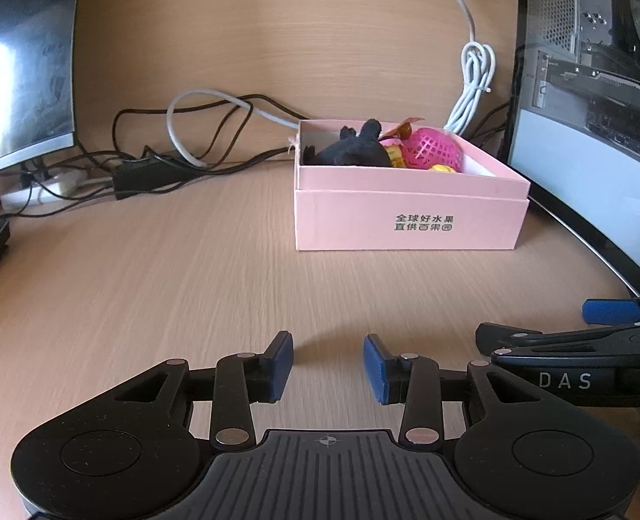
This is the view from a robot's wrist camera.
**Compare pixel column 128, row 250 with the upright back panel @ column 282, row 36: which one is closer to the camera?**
pixel column 128, row 250

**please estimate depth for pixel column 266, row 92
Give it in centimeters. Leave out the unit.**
38.6

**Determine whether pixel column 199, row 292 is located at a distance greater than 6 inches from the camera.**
Yes

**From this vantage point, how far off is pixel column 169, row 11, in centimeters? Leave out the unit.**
30.0

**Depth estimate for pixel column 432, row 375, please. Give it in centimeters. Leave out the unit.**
8.7

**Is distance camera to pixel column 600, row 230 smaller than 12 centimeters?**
No

